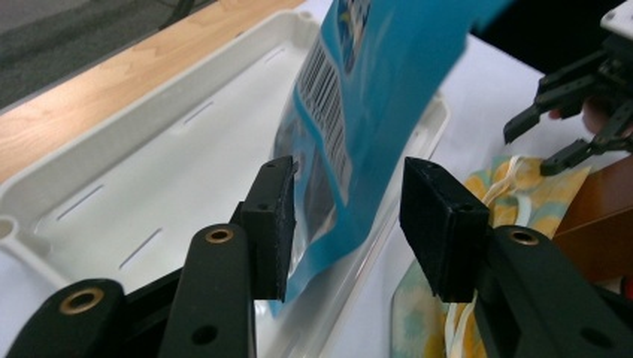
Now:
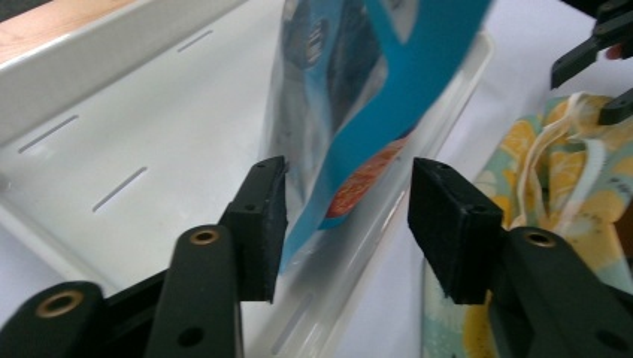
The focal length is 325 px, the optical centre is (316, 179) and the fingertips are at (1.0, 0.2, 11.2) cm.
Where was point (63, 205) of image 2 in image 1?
[95, 264]
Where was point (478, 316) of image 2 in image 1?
[435, 346]
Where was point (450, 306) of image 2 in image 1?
[412, 339]
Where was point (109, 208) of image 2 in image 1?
[132, 265]
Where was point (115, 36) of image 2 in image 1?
[135, 118]
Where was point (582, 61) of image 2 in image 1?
[528, 123]
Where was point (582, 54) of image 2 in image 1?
[528, 117]
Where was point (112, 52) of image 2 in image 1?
[132, 131]
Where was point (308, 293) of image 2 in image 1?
[296, 331]
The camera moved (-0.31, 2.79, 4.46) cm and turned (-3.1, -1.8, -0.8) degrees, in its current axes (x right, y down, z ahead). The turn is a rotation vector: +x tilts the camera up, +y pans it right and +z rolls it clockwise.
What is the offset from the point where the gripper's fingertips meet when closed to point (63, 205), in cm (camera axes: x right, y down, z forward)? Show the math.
In image 1: (95, 264)
Lens distortion: small
With the camera's turn undone = (95, 264) rotated by (3.1, 1.8, 0.8) degrees = (111, 241)
Shift in x = 111 - 63 = 48 px
Pixels from centre = 111 - 316 = -205 px
Depth = (focal length * move right - pixels from centre * move ahead) / shift = (325 * (-0.31) - (-205) * 4.46) / 48 = (-100.75 - (-914.3)) / 48 = 813.55 / 48 = 16.9 cm
Right of the camera: about -13.3 cm
Down from the camera: about 1.4 cm
Offset = (right, down, depth) - fingertips = (-13.3, 1.4, 16.9) - (1.0, 0.2, 11.2) = (-14.3, 1.2, 5.7) cm
Between the fingers? no
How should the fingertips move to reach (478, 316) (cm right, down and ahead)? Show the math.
In image 1: (435, 346)
Lens distortion: small
With the camera's turn undone = (435, 346) rotated by (3.1, 1.8, 0.8) degrees = (441, 328)
Shift in x = 441 - 478 = -37 px
Pixels from centre = 441 - 316 = 125 px
Depth = (focal length * move right - pixels from centre * move ahead) / shift = (325 * (-0.31) - 125 * 4.46) / (-37) = (-100.75 - 557.5) / (-37) = -658.25 / (-37) = 17.8 cm
Right of the camera: about 9.0 cm
Down from the camera: about 7.6 cm
Offset = (right, down, depth) - fingertips = (9.0, 7.6, 17.8) - (1.0, 0.2, 11.2) = (8.0, 7.4, 6.6) cm
Between the fingers? no
